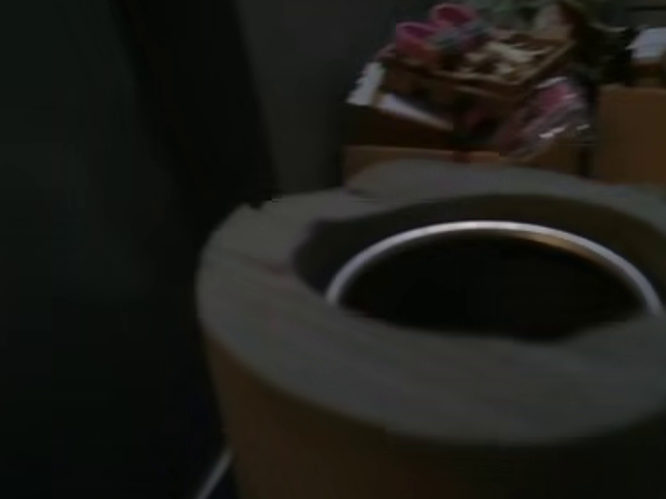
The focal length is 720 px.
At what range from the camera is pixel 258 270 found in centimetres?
8.3

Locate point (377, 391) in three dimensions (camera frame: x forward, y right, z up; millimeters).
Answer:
(65, 4, -13)

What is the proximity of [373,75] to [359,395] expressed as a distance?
1335 mm

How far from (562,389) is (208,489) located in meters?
1.10

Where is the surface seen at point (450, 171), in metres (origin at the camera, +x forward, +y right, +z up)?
(0.095, 0.016, 0.010)

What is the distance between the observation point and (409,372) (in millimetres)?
67

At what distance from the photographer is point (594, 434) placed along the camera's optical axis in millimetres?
60

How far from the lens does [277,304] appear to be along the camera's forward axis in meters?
0.08

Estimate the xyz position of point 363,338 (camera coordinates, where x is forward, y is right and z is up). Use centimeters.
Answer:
(7.1, 0.3, -0.9)

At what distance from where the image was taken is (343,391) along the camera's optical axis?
0.07 metres

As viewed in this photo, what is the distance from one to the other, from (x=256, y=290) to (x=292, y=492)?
22 mm

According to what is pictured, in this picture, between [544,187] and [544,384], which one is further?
[544,187]

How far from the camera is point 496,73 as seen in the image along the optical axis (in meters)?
1.31

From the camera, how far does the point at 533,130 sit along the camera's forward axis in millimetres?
1247

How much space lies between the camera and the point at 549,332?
0.09 m

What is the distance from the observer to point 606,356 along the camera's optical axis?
6.8 cm

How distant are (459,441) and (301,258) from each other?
33mm

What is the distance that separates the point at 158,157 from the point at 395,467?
0.94 m
